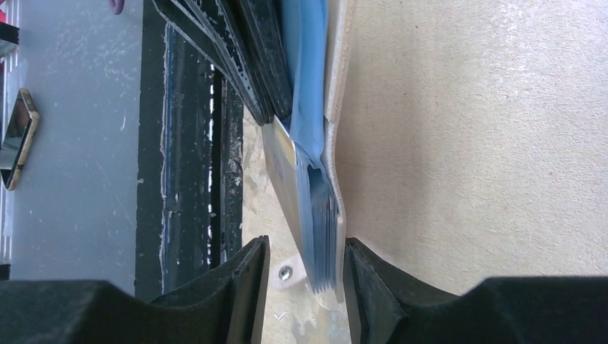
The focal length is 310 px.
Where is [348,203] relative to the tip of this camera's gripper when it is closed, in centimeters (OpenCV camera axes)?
(2.8, -1.8, 6.1)

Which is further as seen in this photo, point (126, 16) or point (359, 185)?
point (126, 16)

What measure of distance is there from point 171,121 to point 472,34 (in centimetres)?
26.6

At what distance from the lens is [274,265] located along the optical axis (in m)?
0.23

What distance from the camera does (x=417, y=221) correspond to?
0.18 meters

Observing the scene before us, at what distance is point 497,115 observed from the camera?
0.16m

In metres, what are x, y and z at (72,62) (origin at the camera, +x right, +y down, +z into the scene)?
(-0.331, -0.158, 0.430)

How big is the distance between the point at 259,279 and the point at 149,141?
259mm

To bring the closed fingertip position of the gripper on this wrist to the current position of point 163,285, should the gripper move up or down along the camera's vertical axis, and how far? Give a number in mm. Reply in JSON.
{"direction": "down", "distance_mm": 73}

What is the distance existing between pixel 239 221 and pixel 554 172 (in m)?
0.21

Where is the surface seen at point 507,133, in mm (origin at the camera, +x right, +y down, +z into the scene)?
(102, -22, 159)

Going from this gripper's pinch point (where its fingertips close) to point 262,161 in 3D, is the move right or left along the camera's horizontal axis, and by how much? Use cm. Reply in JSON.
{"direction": "left", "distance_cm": 3.6}

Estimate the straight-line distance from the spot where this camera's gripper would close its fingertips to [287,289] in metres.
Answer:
0.09

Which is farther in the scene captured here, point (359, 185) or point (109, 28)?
point (109, 28)

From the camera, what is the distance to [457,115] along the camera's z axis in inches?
6.78

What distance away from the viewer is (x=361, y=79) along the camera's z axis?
0.670 ft

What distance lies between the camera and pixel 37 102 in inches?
19.49

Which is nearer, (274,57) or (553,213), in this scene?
(274,57)

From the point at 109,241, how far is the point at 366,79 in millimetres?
344

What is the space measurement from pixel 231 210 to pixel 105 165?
0.21 meters

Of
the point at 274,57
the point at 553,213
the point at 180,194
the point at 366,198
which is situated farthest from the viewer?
the point at 180,194

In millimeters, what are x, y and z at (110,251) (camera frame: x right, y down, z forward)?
(-233, 89, 360)

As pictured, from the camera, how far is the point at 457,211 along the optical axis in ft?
0.56

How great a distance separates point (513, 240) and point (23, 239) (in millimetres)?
681

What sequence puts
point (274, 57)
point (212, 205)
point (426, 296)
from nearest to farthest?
point (426, 296), point (274, 57), point (212, 205)

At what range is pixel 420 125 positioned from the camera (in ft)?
0.60

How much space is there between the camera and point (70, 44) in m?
0.44
